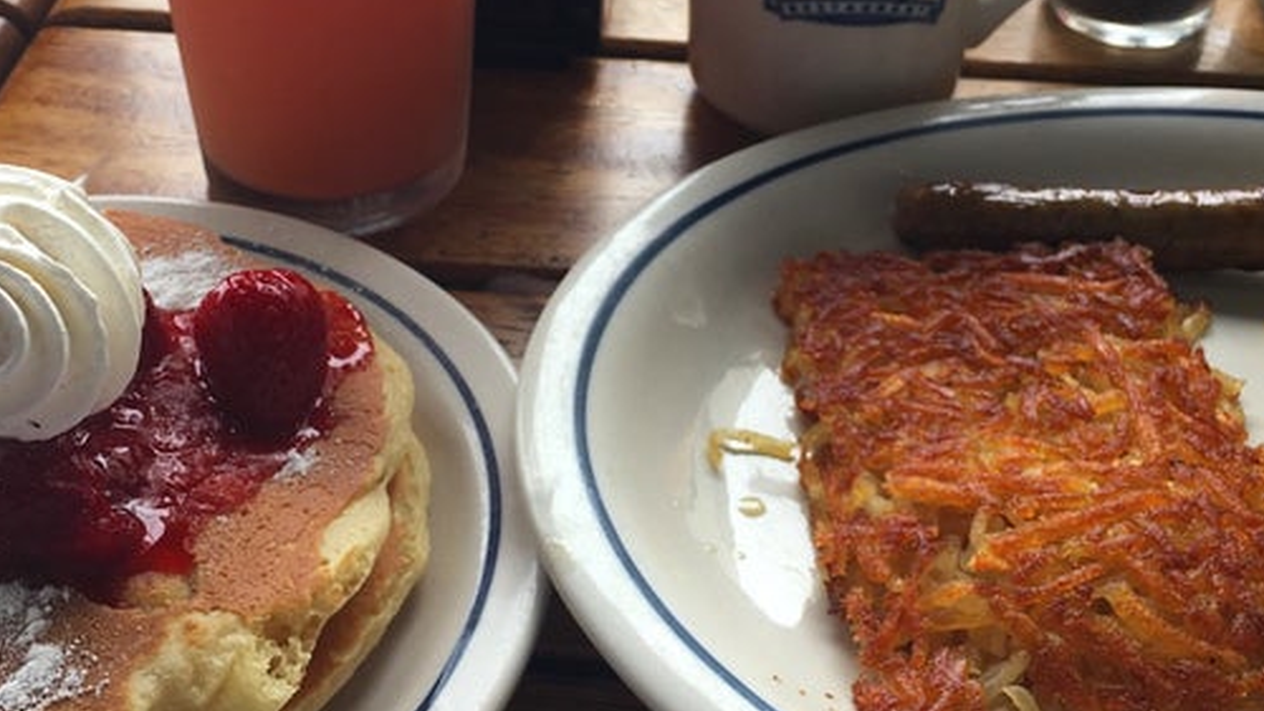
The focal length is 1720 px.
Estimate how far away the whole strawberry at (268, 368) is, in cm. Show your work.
Edge pixels: (262, 267), (262, 444)
Real size ≈ 3.3 cm
Size in pixels = 444 − 267 = 177 px
Depth = focal length × real size / size in pixels = 1720 × 3.3 / 177 = 32.1 cm
